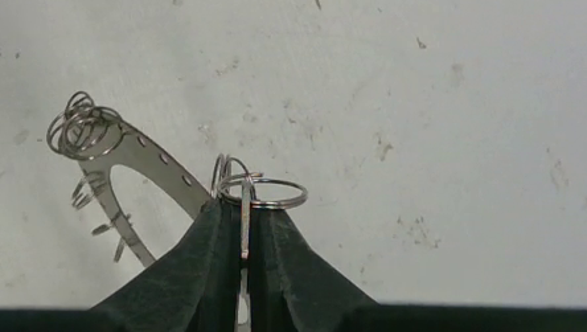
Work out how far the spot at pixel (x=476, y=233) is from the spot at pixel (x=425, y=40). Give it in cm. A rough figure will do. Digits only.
16

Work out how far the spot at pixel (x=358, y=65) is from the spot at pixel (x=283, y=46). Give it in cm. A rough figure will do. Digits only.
6

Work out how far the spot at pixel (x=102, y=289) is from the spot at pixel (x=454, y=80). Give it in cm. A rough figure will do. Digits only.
31

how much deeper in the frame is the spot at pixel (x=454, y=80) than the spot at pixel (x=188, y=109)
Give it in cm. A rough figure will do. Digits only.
8

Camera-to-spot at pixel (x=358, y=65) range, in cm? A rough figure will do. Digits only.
45

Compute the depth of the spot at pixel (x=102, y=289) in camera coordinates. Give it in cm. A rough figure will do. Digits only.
36

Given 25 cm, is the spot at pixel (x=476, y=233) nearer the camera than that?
no

